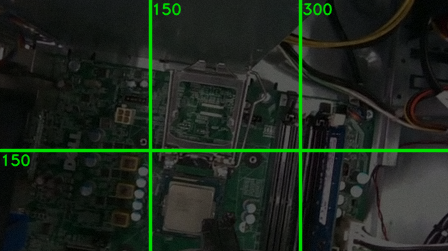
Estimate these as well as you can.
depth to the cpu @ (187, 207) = 218 millimetres
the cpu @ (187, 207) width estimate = 34 millimetres
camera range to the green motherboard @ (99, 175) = 223 millimetres
